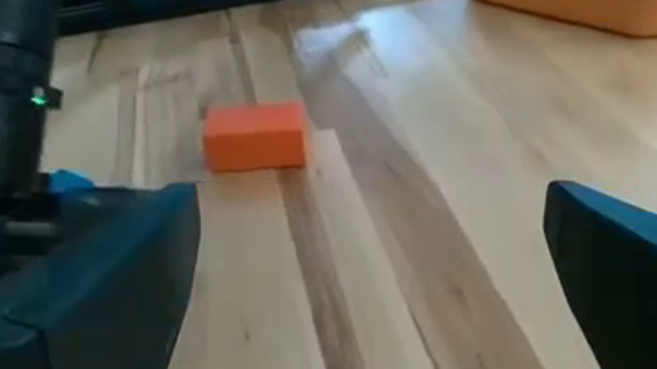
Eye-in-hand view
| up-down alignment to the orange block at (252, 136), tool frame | Down 8.6 cm |
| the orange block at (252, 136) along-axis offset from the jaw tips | 22.8 cm |
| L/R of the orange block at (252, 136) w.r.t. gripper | Left |
